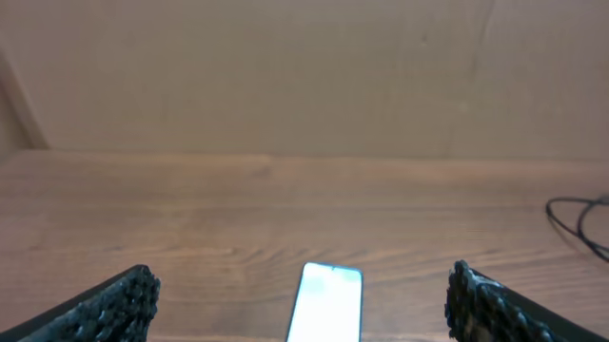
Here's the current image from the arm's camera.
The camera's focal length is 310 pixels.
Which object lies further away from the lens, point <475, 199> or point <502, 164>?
point <502, 164>
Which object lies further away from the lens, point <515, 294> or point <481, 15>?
point <481, 15>
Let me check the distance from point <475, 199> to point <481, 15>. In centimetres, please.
30.8
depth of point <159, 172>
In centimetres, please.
57.2
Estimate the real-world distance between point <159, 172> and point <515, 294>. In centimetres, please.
59.5
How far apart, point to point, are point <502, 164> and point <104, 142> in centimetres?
81.0
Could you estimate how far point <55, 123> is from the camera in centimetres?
59.6
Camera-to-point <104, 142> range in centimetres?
61.7
